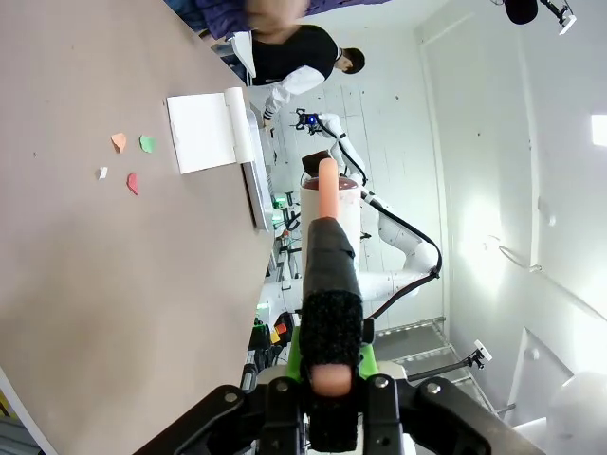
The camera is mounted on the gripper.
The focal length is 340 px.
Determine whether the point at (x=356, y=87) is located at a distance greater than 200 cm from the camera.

Yes.

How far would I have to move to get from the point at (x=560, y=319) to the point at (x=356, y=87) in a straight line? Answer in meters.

About 3.120 m.

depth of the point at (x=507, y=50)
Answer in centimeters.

About 203.7 cm.

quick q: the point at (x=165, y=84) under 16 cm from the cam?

No.

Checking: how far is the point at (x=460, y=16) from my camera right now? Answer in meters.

About 2.503 m.

